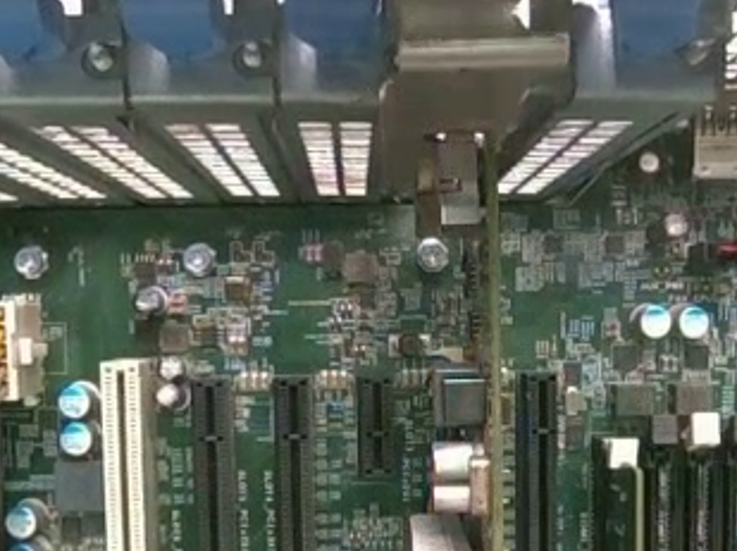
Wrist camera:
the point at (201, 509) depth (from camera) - 23.5 cm.
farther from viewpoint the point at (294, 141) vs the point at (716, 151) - The point at (716, 151).
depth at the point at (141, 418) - 22.7 cm.
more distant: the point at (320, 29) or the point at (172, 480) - The point at (172, 480).
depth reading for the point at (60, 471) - 23.3 cm.
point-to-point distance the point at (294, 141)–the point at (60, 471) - 11.9 cm.
